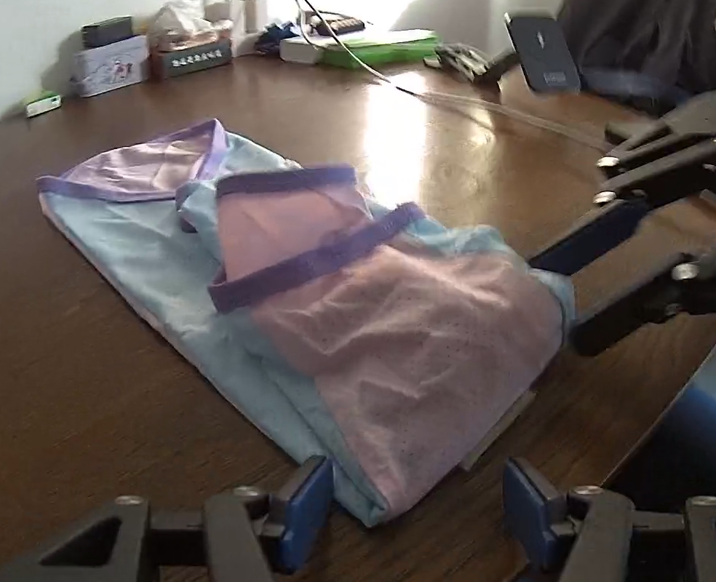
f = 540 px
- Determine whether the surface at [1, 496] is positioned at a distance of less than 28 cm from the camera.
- yep
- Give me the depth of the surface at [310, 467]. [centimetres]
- Somewhere near 13.6 cm.
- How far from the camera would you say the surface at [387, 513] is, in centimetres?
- About 14.7 cm from the camera.
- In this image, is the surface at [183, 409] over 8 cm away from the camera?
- yep
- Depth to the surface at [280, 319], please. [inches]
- That's 7.2 in.
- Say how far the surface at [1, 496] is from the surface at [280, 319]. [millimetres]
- They're about 126 mm apart.
